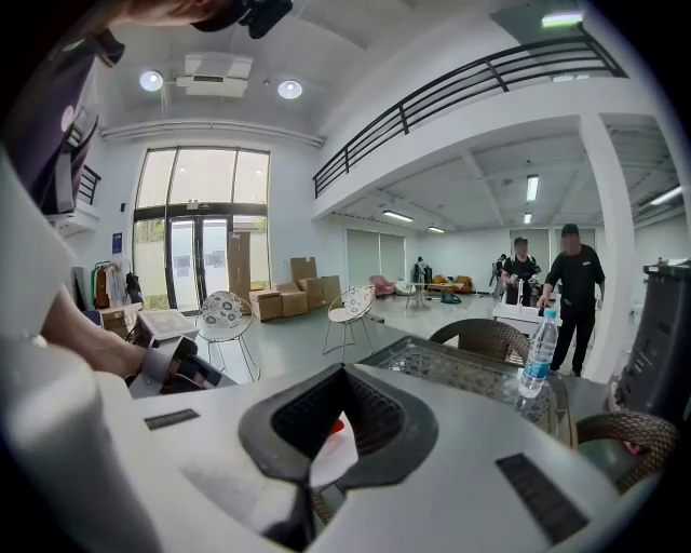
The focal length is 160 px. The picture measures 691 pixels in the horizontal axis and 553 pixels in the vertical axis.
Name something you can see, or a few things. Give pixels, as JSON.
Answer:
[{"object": "plate", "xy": [335, 459]}]

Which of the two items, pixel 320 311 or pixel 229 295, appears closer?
pixel 229 295

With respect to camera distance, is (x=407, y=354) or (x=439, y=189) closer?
(x=407, y=354)

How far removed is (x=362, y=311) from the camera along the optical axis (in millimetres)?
1635

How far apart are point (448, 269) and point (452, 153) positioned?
5.12 meters

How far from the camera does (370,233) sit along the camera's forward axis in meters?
5.55

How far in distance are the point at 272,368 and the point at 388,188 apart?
356.9 cm

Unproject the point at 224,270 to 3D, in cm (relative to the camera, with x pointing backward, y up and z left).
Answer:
(-333.2, 28.8, 289.8)

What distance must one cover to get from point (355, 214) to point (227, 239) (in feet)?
11.49

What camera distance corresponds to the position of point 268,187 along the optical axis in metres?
3.56

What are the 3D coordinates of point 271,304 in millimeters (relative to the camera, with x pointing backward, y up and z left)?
(-2921, -406, 1421)

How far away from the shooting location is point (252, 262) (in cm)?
364.7

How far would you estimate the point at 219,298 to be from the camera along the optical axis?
52.57 inches

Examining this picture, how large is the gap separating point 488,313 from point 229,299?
4752 millimetres

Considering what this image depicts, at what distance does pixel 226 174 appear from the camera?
3.08m

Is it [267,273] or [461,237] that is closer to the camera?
[267,273]

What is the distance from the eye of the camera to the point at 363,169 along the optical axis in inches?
96.08

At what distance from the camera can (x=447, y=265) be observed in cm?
573.7
